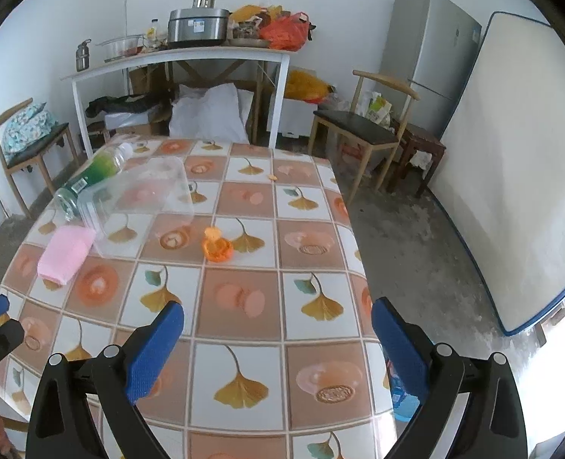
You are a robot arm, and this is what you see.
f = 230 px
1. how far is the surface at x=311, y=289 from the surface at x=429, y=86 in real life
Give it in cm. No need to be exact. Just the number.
188
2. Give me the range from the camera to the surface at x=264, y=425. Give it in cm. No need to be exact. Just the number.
16
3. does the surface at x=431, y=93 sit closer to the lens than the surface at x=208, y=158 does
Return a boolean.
false
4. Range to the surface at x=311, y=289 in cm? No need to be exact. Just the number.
29
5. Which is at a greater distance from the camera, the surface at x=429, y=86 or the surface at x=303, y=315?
surface at x=429, y=86
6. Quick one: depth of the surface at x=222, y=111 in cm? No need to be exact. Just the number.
132
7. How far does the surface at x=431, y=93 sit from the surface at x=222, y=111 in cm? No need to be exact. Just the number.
157
